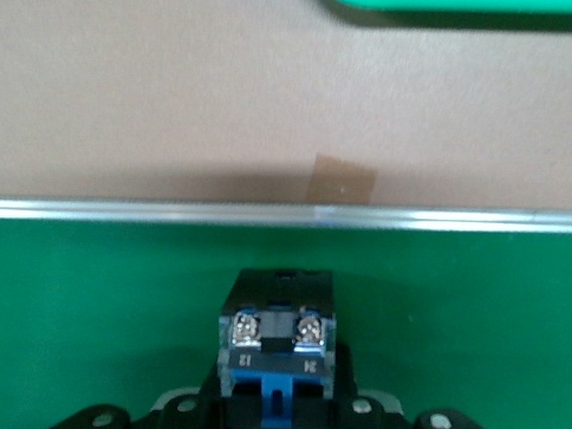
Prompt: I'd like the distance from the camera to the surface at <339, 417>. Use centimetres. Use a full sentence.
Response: The surface at <339, 417> has a depth from the camera of 11.3 cm.

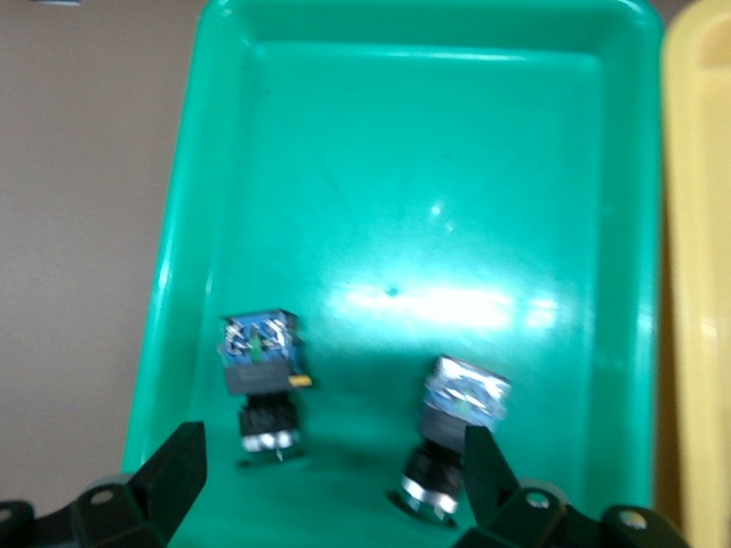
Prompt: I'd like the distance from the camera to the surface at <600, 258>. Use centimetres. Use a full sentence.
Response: The surface at <600, 258> has a depth from the camera of 23.2 cm.

